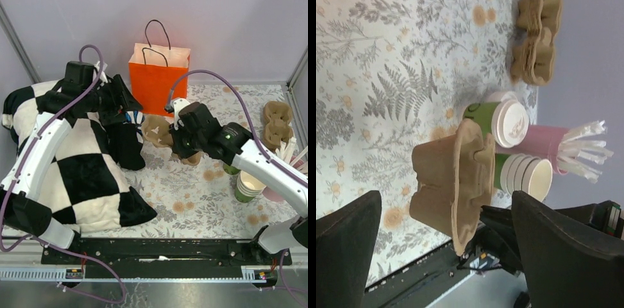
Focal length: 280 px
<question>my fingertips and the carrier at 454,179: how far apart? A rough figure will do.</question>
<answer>Approximately 42 millimetres.</answer>
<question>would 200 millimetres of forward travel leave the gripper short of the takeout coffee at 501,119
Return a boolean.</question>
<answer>true</answer>
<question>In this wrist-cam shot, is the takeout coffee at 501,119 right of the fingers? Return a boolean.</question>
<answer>true</answer>
